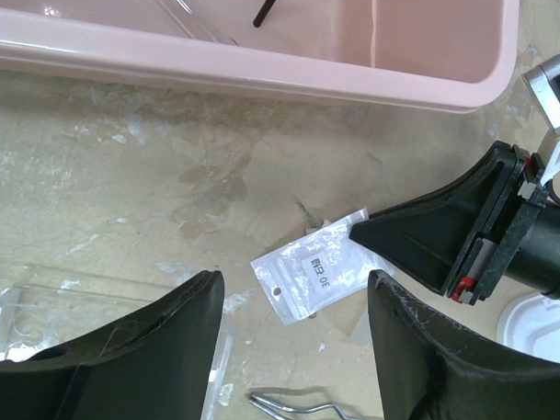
Prompt: What's the z-distance of point (34, 212) from the camera?
Response: About 25.1 centimeters

Prompt: From this vantage point, how far off is point (165, 128)?
Response: About 27.2 centimeters

Prompt: Of point (306, 143) and point (136, 22), which lies nearer to the camera?
Response: Point (136, 22)

